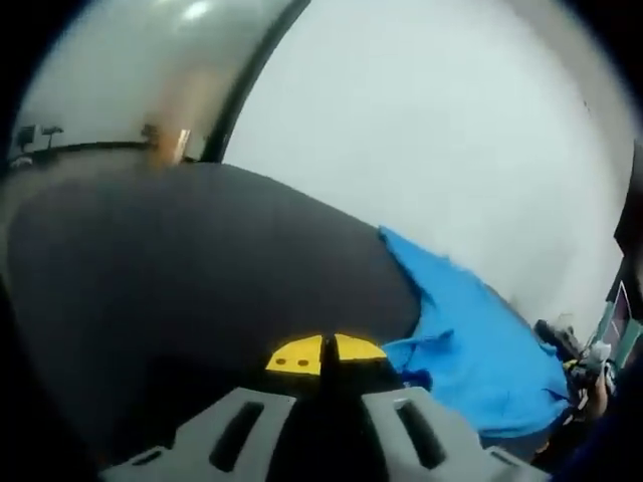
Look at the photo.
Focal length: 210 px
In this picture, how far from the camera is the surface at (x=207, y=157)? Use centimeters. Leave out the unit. 62
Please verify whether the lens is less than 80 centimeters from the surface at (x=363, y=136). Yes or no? yes
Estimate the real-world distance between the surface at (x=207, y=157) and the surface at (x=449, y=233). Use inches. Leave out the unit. 36
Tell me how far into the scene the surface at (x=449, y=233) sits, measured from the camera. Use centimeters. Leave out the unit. 68
